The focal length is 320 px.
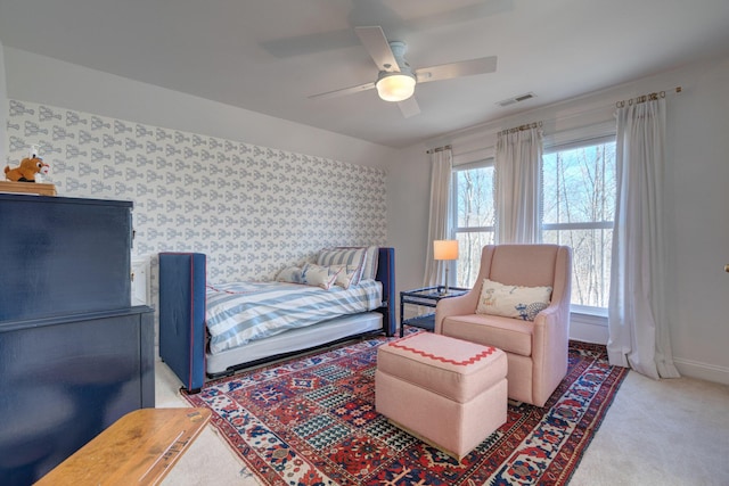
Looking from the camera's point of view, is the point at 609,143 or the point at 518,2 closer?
the point at 518,2

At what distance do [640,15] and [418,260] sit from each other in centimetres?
330

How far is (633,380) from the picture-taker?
247cm

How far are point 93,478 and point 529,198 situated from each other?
12.2 ft

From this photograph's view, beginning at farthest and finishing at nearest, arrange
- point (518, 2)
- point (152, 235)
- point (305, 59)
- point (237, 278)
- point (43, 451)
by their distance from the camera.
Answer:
point (237, 278) → point (152, 235) → point (305, 59) → point (518, 2) → point (43, 451)

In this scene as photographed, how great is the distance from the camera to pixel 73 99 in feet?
8.41

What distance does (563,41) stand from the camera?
2.24 metres

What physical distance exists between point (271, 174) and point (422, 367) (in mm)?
2934

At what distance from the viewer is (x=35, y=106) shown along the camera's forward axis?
2482mm

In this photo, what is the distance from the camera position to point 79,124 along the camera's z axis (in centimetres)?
265

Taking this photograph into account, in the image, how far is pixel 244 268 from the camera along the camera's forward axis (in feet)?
11.8

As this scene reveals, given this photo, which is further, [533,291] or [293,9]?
[533,291]

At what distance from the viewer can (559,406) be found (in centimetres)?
206

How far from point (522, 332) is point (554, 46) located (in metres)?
2.01

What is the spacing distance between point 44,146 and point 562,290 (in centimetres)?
408

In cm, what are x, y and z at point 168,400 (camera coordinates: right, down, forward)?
(-130, 104, 214)

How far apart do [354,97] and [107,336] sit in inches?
108

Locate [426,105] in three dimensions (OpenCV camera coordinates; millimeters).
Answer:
(633, -1404, 3291)

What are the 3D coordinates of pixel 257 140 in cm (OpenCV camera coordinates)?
(-120, -115, 364)

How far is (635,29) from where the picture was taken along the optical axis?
2.11 meters

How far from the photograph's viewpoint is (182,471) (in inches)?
58.1

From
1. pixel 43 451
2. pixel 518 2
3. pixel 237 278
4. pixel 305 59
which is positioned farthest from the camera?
pixel 237 278
